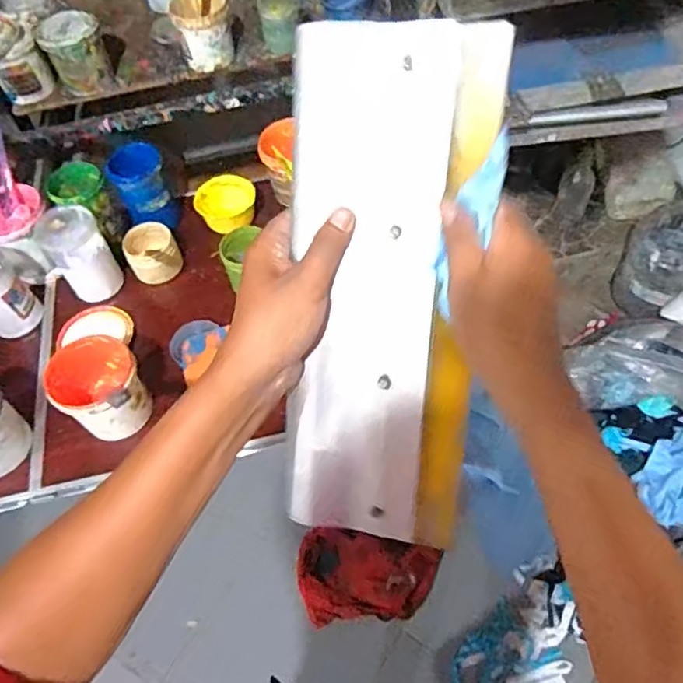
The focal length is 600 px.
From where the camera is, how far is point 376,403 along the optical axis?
1.314ft

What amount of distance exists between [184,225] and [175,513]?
0.872m

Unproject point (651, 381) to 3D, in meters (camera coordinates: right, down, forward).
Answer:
(0.661, 0.085, 1.278)

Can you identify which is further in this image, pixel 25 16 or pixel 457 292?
pixel 25 16

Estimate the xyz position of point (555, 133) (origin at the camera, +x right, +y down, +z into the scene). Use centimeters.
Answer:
(39.8, -38.7, 111.3)

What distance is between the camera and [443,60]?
1.103ft

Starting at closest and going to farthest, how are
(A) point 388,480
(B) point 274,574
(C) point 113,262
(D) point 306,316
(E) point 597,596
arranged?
(E) point 597,596, (D) point 306,316, (A) point 388,480, (C) point 113,262, (B) point 274,574

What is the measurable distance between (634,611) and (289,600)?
4.054 ft

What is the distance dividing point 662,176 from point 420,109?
1668 mm

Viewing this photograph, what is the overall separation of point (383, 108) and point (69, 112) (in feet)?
4.283

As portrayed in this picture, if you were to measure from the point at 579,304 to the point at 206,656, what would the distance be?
1.430 metres

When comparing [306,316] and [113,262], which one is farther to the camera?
[113,262]

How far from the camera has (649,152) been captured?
172.2 cm

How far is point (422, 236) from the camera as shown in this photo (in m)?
0.363

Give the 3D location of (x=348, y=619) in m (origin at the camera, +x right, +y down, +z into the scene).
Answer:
(0.017, 0.628, 1.353)

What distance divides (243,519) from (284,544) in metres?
0.115

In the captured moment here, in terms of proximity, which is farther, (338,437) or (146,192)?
(146,192)

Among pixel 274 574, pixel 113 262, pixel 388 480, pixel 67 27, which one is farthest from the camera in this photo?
pixel 274 574

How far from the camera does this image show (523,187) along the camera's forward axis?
71.92 inches

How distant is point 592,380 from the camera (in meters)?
1.325

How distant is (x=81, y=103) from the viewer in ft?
4.527

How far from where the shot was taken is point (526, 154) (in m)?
1.796

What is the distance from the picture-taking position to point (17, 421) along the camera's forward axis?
34.75 inches
